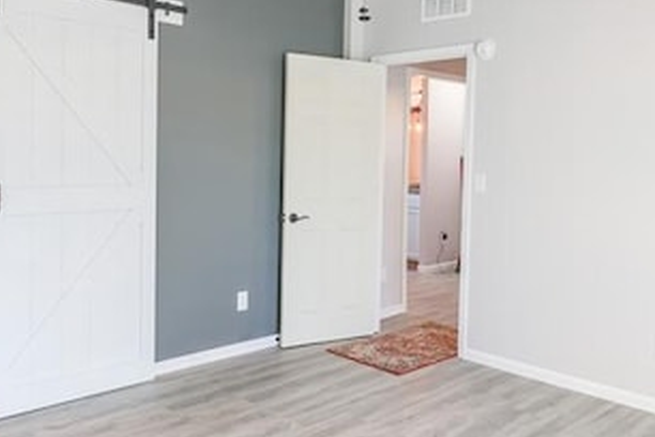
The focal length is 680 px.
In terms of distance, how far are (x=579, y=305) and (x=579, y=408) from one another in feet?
1.97

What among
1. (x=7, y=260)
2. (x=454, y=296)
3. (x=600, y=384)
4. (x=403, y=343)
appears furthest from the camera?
(x=454, y=296)

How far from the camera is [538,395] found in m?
4.05

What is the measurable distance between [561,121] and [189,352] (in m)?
2.71

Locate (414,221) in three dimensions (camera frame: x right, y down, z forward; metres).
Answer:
(1.02, 0.03, 8.11)

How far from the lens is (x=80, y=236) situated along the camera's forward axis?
369cm

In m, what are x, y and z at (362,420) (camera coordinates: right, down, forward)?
(0.18, 1.04, 3.58)

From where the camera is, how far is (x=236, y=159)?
4.46m

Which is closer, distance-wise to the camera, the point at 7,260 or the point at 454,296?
the point at 7,260

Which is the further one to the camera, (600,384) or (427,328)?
(427,328)

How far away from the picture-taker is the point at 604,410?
12.7ft

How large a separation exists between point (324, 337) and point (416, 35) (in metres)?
2.25

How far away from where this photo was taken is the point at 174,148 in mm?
4108

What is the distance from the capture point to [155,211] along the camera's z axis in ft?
13.2

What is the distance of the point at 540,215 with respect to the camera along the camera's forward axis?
4244mm

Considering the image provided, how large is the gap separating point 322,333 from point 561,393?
166 centimetres

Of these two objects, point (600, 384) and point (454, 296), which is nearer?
point (600, 384)

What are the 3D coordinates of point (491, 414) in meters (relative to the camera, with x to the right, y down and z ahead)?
(0.88, 1.05, 3.73)

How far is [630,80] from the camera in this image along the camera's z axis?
3.82 m

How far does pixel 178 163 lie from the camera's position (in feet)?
13.6

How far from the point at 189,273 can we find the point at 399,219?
2200 millimetres

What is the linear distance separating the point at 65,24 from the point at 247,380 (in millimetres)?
2259

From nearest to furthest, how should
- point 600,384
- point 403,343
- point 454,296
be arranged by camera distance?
point 600,384, point 403,343, point 454,296
